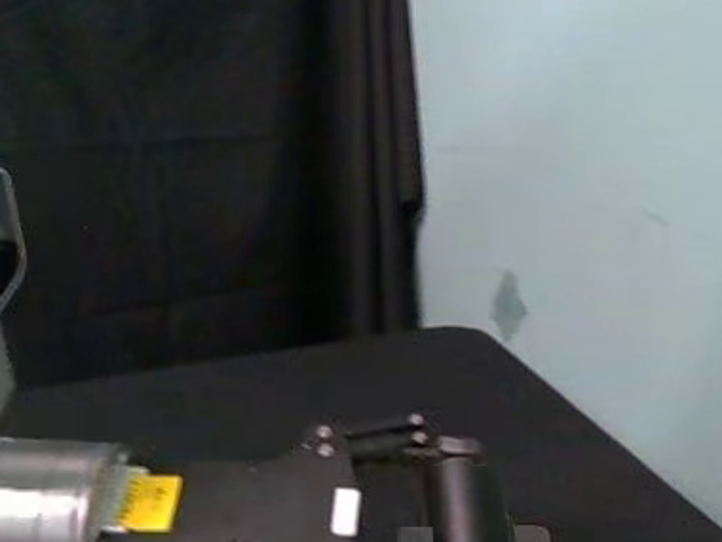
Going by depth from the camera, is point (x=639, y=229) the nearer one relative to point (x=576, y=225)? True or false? true
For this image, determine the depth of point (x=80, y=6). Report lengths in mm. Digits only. 826
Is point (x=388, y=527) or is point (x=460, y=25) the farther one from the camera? point (x=460, y=25)
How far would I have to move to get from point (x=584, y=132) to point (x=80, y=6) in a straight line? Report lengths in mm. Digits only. 552
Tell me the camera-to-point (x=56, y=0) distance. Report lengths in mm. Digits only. 816
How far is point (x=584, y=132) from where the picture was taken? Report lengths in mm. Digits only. 576
